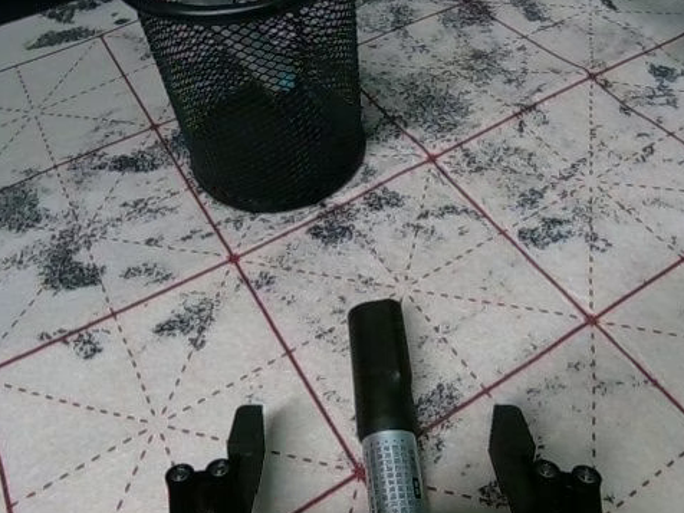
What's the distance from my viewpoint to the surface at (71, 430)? 7.7 inches
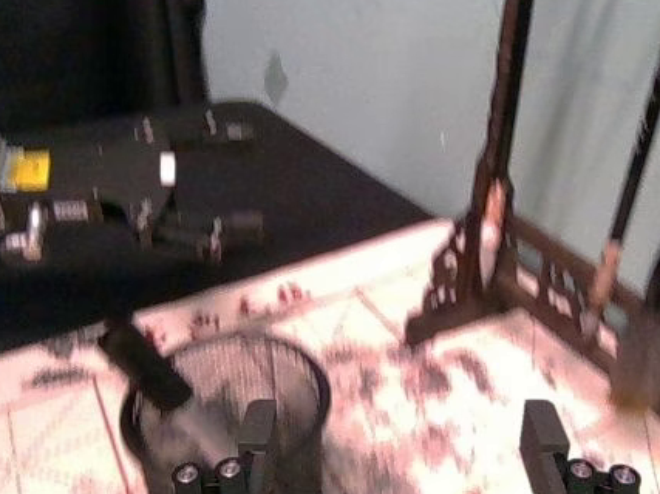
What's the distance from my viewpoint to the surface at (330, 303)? 19.1 inches
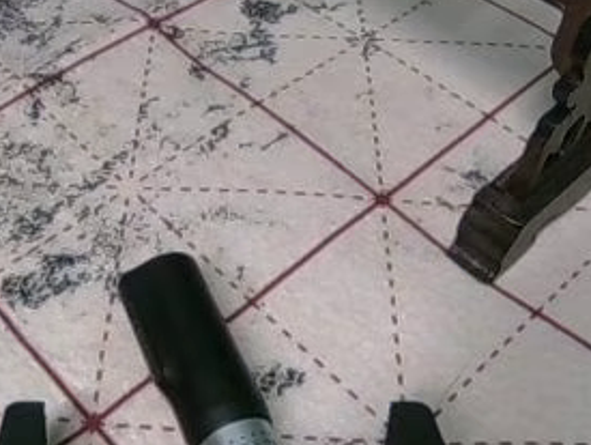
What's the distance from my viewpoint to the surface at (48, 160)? 9.4 inches
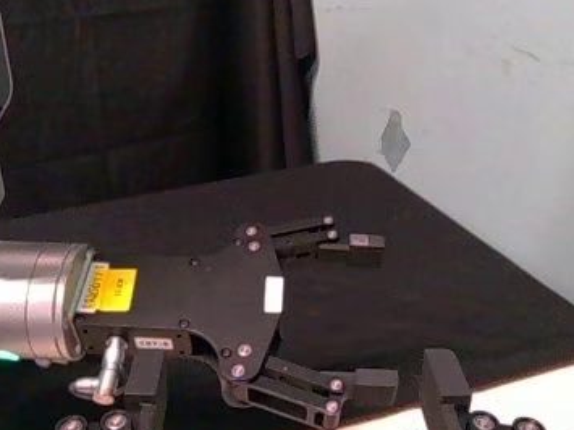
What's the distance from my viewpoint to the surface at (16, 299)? 10.6 inches
